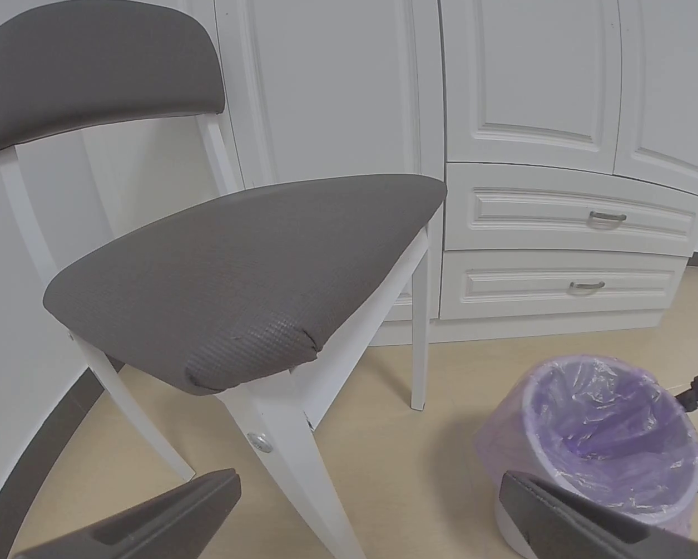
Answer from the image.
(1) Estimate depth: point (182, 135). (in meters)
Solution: Depth: 0.521 m.
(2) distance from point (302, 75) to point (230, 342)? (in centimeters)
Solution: It's about 56.2 cm.
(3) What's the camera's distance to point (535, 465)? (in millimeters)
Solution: Its depth is about 205 mm.
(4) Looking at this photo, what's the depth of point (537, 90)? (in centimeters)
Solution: I'd estimate 45.2 cm.
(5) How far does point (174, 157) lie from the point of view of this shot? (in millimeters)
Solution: 542 mm.
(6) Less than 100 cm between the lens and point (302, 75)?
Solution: yes
